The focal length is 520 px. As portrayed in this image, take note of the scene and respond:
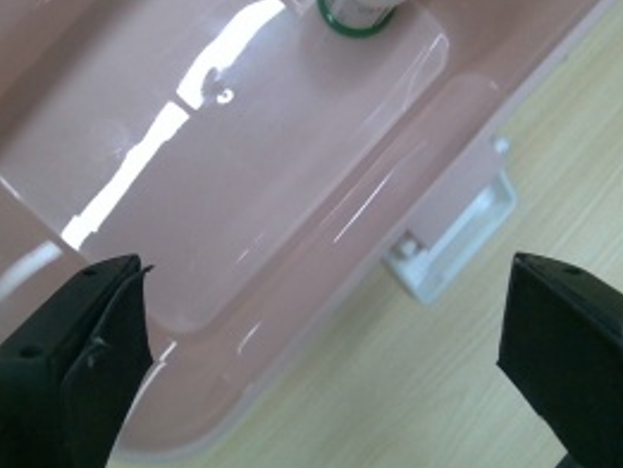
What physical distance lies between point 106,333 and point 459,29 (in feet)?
0.80

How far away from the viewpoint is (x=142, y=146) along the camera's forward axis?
0.24 m

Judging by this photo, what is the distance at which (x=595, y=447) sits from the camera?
0.08 metres

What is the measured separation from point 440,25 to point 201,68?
121 mm

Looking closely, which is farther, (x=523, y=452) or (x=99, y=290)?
(x=523, y=452)

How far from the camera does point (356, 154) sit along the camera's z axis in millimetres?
264

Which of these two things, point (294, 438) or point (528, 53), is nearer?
point (528, 53)

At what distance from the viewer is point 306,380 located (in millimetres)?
263

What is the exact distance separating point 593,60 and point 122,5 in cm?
24.2

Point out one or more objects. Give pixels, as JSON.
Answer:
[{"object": "green ring", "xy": [356, 32]}]

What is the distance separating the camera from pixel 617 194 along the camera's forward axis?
293 mm

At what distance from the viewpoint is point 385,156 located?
0.860 feet

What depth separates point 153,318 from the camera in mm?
247

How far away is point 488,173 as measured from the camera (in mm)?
141

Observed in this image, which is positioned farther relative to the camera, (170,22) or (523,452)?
(523,452)

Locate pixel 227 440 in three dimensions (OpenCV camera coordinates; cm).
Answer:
(-4.3, 10.5, 25.6)

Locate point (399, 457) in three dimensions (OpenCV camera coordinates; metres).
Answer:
(0.047, 0.119, 0.275)
